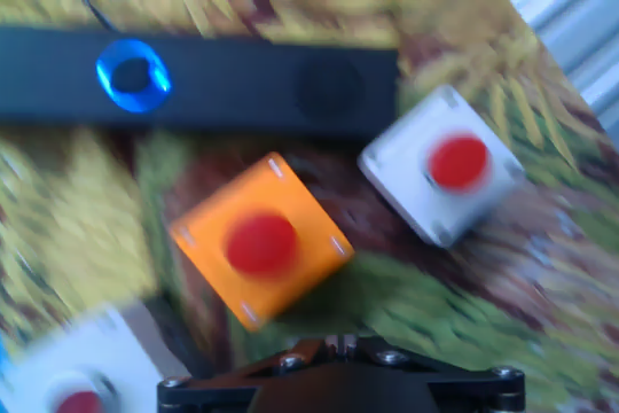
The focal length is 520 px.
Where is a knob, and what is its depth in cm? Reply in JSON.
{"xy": [133, 78], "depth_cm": 30.5}
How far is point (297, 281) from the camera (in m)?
0.299
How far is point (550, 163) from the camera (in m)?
0.384
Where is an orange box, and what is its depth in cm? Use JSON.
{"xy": [263, 240], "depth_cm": 27.7}
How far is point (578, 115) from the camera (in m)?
0.387
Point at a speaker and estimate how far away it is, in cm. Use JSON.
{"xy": [267, 84], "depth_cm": 31.5}
